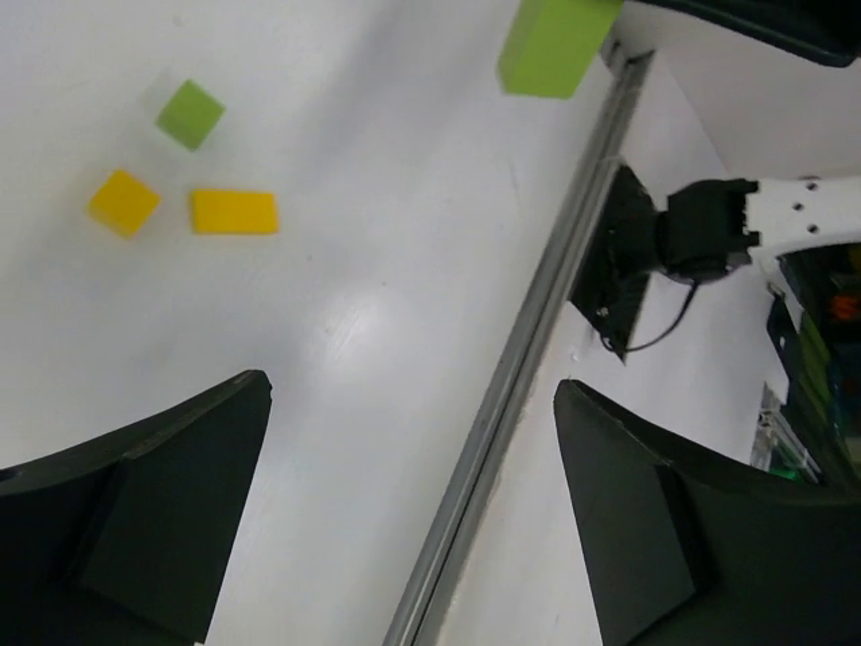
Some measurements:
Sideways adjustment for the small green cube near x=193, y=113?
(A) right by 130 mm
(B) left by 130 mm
B
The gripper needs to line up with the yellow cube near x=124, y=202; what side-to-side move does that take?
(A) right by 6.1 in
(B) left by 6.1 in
B
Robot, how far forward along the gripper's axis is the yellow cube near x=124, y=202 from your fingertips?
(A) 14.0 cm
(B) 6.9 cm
A
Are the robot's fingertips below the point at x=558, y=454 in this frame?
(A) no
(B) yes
A
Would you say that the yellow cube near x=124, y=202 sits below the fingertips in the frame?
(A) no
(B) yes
A
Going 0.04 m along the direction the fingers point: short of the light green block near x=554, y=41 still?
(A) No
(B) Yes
B
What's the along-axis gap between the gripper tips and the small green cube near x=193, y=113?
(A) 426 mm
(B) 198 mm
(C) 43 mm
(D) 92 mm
B
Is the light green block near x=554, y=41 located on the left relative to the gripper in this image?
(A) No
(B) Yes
A
